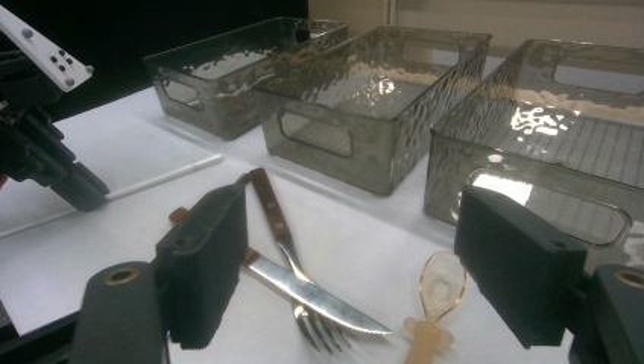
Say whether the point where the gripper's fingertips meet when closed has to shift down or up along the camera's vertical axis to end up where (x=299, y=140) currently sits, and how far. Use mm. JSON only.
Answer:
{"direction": "up", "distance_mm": 47}

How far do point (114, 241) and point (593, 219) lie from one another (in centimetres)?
38.0

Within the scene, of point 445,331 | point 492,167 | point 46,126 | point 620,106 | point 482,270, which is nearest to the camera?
point 482,270

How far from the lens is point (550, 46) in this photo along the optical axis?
0.369m

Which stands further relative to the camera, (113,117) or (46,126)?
(113,117)

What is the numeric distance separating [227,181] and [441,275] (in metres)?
0.216

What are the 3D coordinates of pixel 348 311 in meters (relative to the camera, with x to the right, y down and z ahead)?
(0.017, 0.080, 0.203)

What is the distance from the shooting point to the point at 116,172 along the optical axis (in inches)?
14.15

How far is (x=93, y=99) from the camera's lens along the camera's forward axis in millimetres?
566

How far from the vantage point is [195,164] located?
359 millimetres

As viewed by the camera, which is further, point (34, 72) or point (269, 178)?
point (269, 178)

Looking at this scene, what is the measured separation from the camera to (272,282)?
0.225 meters

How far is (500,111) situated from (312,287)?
30.1cm

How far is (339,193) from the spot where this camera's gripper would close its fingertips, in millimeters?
191

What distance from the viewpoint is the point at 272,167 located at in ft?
1.130

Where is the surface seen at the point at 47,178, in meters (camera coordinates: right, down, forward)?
(-0.223, -0.003, 0.267)

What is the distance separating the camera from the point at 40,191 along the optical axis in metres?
0.340

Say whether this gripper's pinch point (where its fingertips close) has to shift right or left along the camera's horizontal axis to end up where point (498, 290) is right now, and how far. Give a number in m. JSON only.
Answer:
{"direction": "right", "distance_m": 0.036}

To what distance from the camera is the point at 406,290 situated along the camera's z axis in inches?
8.59

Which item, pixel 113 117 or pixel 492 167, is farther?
pixel 113 117

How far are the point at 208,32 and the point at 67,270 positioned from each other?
604mm

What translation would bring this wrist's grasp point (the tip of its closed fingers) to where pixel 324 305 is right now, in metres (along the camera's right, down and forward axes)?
(-0.007, 0.071, 0.095)

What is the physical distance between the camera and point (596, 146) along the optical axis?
0.333m

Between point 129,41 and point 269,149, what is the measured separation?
1.390 feet

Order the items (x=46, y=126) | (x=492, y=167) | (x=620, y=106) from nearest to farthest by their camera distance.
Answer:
1. (x=492, y=167)
2. (x=46, y=126)
3. (x=620, y=106)

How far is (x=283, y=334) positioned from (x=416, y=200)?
0.156 meters

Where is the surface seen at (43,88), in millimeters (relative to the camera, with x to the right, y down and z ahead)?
(-201, -68, 237)
